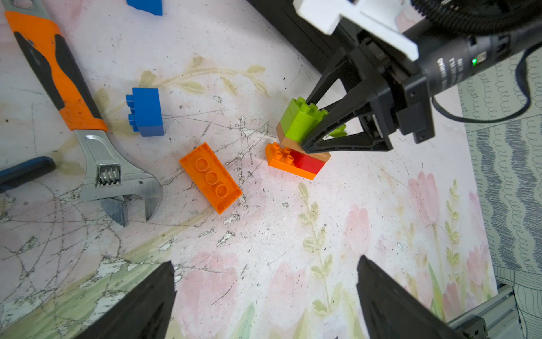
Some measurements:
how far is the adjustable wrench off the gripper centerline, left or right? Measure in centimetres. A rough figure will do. I'd say 13 cm left.
